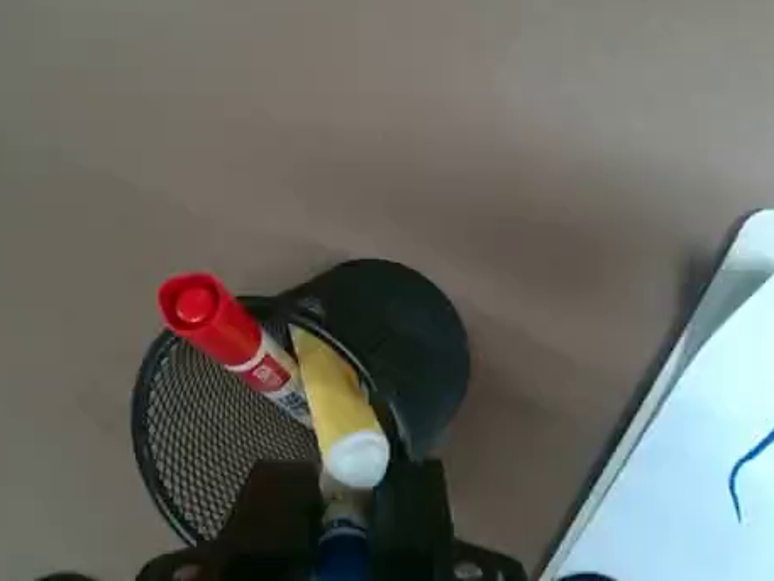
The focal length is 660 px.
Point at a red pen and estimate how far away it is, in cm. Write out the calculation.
Location: (226, 332)
Edge pixels: (225, 366), (263, 328)
Size in the image = sqrt((263 - 225)^2 + (366 - 328)^2) = 54 px
Real size: about 1.4 cm
Depth = focal length * real size / size in the image = 660 * 1.4 / 54 = 17.1 cm
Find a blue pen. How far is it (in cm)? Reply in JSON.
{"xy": [337, 568], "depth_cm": 12.7}
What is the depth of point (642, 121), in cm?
22.7
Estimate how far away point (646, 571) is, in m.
0.255
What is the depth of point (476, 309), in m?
0.259
